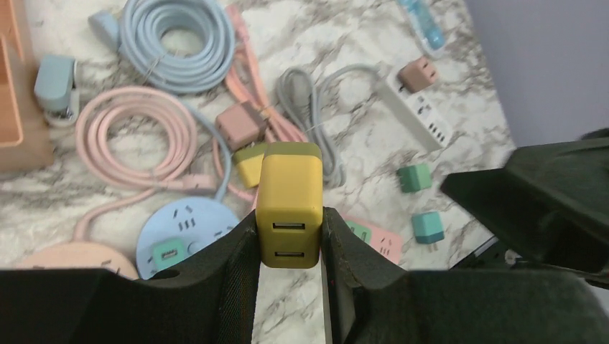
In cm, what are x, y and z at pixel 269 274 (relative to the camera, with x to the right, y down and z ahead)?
(-4.6, 12.0, 38.0)

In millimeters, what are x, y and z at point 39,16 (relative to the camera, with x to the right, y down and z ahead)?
(-268, -160, 309)

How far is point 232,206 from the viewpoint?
0.37 metres

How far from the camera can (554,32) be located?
23.38 inches

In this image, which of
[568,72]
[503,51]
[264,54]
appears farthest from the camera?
[503,51]

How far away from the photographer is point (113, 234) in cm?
31.0

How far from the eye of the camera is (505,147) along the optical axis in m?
0.66

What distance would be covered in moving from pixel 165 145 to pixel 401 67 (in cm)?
40.9

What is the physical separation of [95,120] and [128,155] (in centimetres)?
4.5

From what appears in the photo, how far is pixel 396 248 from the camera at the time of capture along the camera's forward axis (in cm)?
44.3

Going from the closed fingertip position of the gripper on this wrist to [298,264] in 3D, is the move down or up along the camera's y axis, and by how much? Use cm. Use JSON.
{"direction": "down", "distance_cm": 1.9}

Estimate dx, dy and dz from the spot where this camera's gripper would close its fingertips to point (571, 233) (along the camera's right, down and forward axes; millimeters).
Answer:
(165, 16, 35)

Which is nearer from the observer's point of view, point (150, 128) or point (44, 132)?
point (44, 132)

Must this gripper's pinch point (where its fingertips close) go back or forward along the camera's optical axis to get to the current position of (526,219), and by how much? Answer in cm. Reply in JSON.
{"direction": "forward", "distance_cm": 4.0}

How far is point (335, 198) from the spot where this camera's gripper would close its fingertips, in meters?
0.30

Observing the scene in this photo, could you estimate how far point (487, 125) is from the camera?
2.096 feet

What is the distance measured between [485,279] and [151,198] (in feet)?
1.16

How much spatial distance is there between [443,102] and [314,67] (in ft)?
0.91

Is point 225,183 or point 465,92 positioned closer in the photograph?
point 225,183

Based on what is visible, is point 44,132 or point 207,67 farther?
point 207,67

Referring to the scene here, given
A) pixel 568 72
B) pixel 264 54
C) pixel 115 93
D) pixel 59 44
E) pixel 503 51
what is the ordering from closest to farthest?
pixel 115 93 → pixel 59 44 → pixel 264 54 → pixel 568 72 → pixel 503 51

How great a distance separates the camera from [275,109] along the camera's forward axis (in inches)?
16.38

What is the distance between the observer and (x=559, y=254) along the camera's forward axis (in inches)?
7.28

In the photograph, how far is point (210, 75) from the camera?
0.35 metres

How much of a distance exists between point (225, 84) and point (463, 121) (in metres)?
0.46

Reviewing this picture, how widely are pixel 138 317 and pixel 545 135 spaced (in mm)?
823

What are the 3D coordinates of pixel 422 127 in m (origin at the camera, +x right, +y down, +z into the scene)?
(0.188, -0.079, 0.508)
